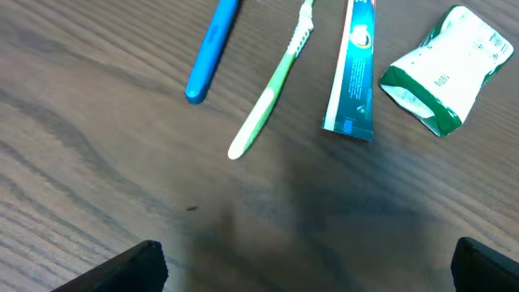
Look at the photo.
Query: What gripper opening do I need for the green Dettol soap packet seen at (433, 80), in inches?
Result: 1.8 in
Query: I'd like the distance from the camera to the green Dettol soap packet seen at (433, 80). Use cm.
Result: 18.3 cm
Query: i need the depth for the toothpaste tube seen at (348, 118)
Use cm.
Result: 19.1 cm
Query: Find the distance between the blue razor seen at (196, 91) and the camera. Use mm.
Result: 183 mm
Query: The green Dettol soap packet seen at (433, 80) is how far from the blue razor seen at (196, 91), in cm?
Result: 14.3 cm
